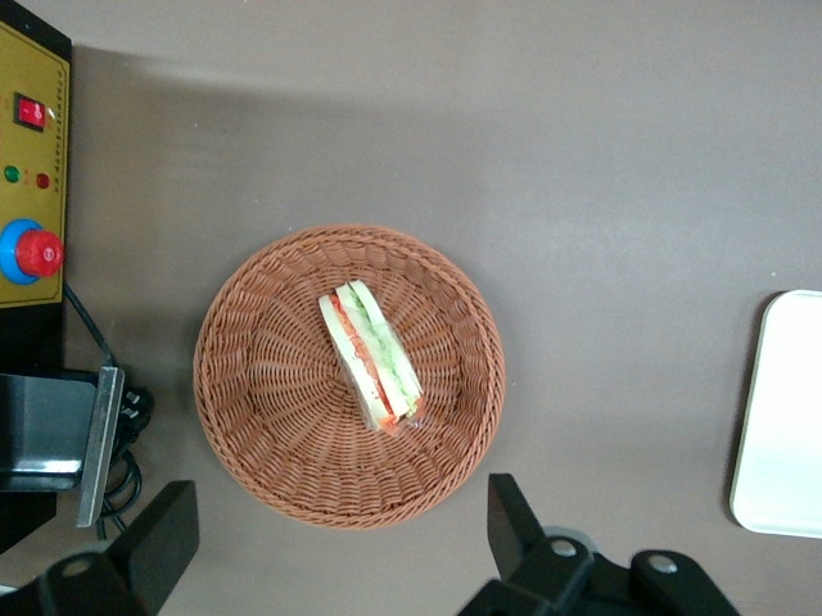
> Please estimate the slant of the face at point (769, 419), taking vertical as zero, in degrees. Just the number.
88
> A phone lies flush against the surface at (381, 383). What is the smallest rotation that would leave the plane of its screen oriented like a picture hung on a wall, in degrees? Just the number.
50
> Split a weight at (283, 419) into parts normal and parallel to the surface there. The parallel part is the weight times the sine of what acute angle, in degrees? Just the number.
4
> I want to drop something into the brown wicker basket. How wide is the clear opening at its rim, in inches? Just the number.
11
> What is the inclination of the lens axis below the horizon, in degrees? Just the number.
86
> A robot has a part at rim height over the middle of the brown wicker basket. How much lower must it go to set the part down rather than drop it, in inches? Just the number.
2
